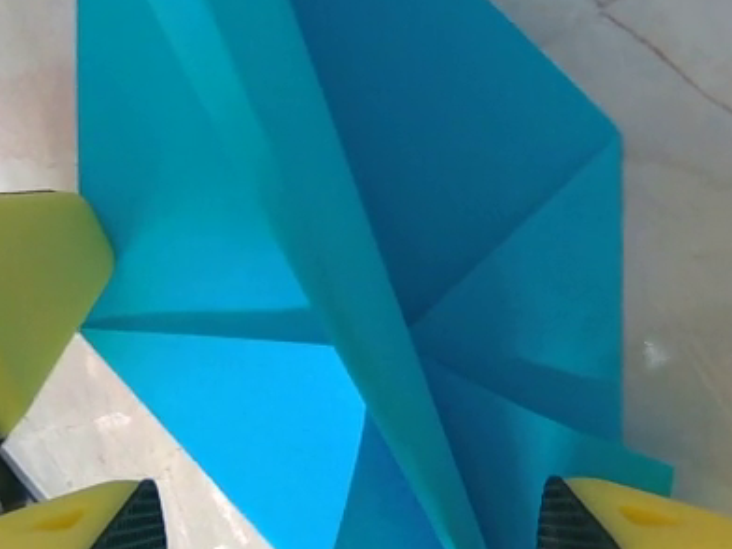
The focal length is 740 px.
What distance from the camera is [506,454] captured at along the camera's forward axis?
0.366 ft

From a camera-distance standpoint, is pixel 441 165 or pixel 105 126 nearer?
pixel 441 165

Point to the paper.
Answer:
[310,163]

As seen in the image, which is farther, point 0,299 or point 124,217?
point 124,217

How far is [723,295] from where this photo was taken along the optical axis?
0.086 metres

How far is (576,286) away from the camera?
9.7cm

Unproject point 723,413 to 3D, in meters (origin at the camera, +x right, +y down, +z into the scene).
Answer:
(0.043, 0.017, 0.091)

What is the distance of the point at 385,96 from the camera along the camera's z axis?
0.339 feet

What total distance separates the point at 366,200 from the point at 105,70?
5.3 cm

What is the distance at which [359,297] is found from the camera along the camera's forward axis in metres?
0.098

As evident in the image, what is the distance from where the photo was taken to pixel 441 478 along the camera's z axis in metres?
0.107

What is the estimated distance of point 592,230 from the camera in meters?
0.093

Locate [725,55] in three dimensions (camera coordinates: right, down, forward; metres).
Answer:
(0.038, -0.023, 0.077)

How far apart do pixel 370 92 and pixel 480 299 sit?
0.034 metres

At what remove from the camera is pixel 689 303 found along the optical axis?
0.089 metres

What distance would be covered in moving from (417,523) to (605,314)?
0.049 meters

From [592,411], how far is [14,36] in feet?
0.524

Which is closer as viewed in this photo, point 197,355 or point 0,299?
point 0,299
